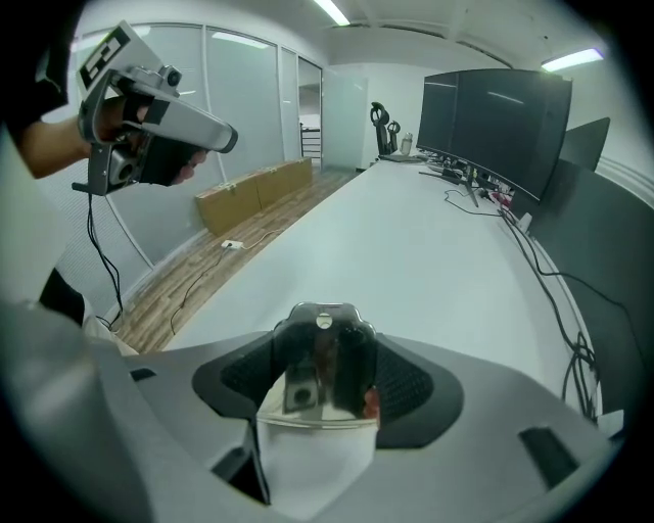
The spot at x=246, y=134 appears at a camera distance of 154 cm.
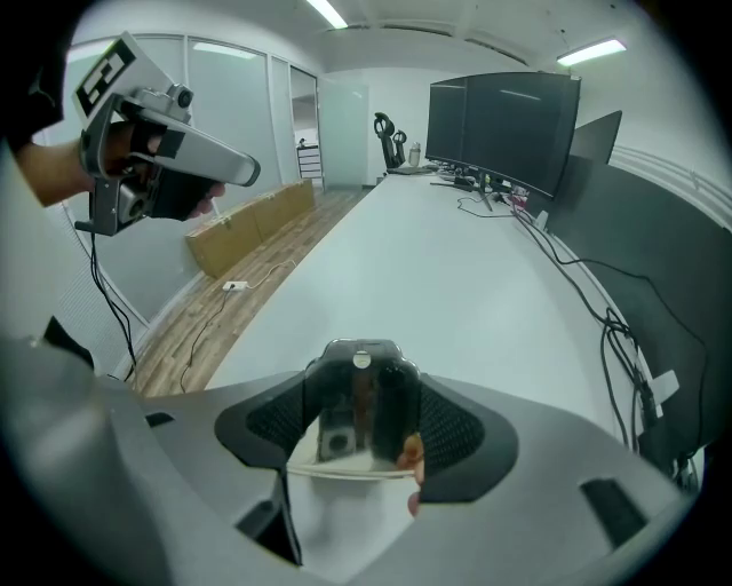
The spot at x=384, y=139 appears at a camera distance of 101 cm.
